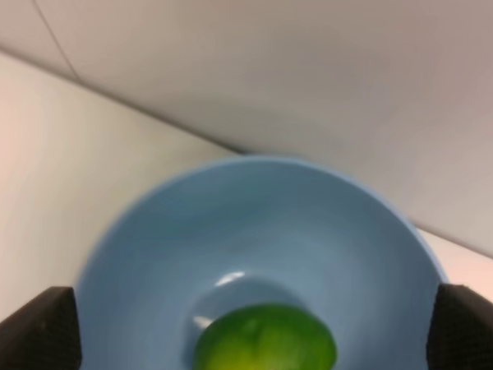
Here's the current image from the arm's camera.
(1) Must the jaws be moved left so they line up with the bowl located at [146, 247]?
Solution: yes
(2) Which way, and how far, should the hand shift sideways to be centered on the lime located at [263, 349]? Reply in plain English.
Solution: It's 0.006m right.
